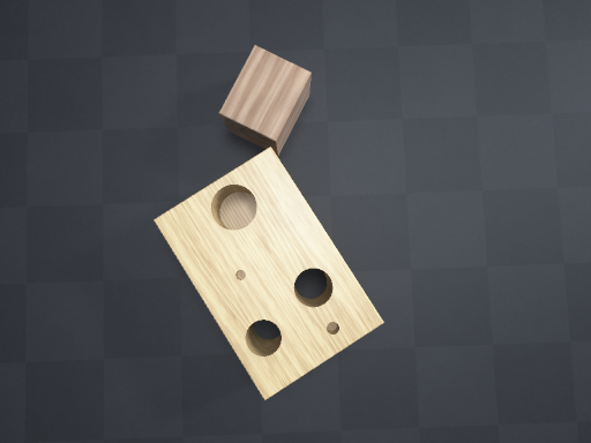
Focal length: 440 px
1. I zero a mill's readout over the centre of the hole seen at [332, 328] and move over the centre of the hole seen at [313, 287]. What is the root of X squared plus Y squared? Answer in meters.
0.03
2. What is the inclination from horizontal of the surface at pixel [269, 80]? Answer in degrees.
0
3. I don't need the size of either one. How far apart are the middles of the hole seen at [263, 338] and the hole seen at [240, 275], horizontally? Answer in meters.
0.04
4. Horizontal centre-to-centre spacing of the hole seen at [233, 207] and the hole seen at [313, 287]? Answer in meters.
0.07
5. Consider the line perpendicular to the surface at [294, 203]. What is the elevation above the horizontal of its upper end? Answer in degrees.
90
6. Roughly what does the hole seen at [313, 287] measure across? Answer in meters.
0.02
